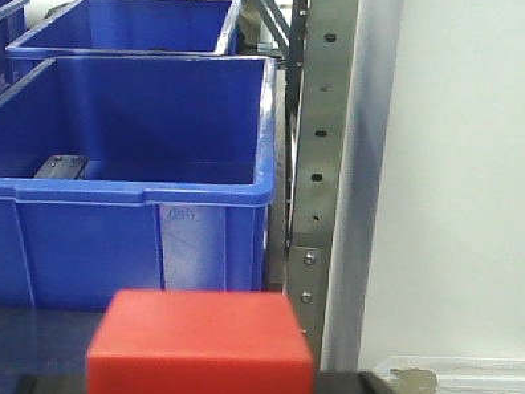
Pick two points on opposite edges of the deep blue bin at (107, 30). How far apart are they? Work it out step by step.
Actual size ~ 40.1 cm
Edges: (16, 40), (236, 17)
Size in pixels = sqrt((236 - 16)**2 + (40 - 17)**2) = 221 px
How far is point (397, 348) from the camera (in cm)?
86.8
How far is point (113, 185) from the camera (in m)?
0.597
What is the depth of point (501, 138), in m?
0.760
